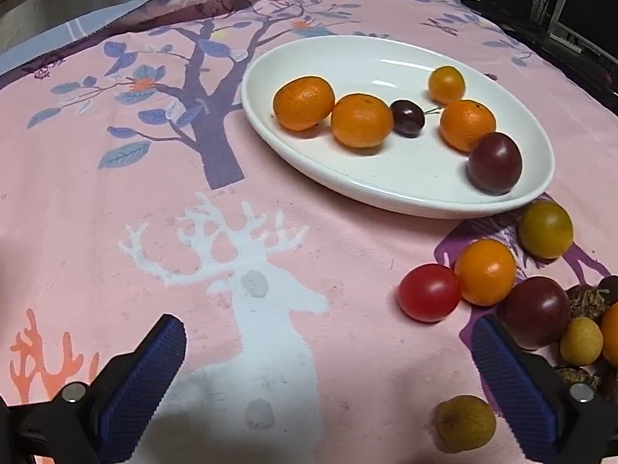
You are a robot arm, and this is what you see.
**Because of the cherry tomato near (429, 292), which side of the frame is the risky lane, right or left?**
right

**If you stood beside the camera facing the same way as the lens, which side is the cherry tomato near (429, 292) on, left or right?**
right

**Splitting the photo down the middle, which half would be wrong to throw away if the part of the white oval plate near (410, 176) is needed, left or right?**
right

